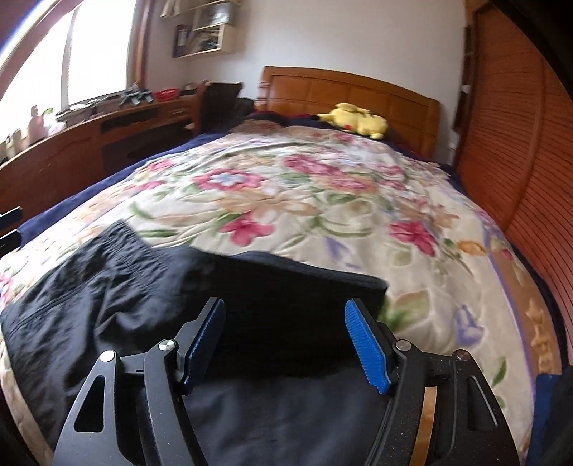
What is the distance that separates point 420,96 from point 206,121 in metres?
1.546

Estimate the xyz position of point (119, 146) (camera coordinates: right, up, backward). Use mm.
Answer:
(-996, 589, -948)

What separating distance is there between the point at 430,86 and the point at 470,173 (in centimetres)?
82.2

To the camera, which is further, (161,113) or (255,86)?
(255,86)

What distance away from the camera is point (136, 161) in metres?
1.130

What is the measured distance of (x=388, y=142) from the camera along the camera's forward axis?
139.2cm

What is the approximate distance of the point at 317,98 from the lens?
4.692 feet

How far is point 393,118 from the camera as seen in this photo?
4.368ft

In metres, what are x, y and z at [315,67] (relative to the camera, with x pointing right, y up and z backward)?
(0.223, 1.407, -1.329)

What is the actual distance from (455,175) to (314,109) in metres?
1.126

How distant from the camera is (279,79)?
56.41 inches

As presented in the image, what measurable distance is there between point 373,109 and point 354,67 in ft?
1.274

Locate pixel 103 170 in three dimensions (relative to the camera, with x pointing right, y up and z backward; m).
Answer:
(-1.026, 0.419, -0.875)

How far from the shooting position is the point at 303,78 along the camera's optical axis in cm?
138.6

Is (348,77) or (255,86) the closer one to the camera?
(348,77)

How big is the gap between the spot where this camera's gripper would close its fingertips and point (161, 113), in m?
1.742

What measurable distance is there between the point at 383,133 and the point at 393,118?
176mm

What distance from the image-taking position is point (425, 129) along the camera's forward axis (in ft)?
4.220

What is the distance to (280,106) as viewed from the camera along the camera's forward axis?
1526 millimetres

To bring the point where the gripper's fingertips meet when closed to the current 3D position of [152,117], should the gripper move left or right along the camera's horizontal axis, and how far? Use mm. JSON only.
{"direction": "left", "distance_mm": 956}

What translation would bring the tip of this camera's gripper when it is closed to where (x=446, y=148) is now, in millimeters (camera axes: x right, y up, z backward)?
(1287, 826, -1204)

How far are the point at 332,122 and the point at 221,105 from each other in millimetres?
806

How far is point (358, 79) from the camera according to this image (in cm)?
127.7
